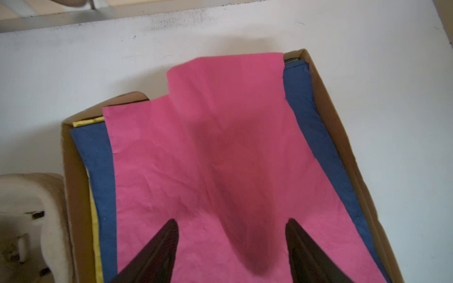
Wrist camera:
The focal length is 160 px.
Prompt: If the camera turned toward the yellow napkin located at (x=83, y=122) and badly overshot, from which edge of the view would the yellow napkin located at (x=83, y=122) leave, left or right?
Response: right

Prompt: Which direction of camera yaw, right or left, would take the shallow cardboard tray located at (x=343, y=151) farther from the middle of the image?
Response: left

